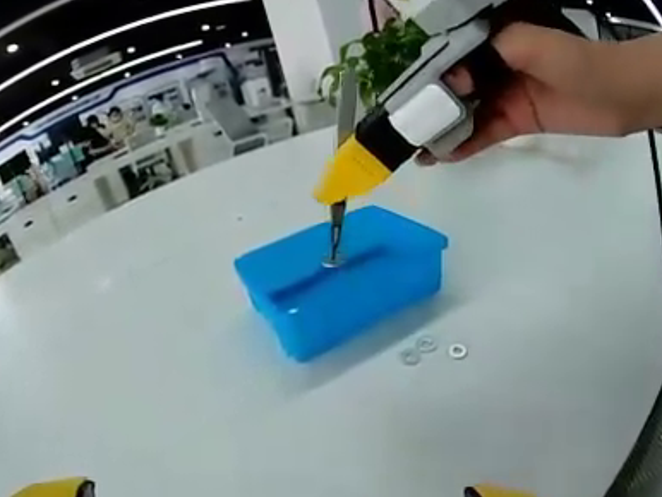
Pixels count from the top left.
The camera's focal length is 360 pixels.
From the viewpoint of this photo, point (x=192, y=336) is 33.9 centimetres away.
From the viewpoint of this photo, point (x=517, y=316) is 28.9 centimetres away.
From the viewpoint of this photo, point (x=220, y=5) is 388.3 centimetres away.
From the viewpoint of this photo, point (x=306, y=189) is 66.9 centimetres away.
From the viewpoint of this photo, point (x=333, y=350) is 29.2 centimetres away.
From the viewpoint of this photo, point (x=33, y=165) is 328.3 centimetres away.
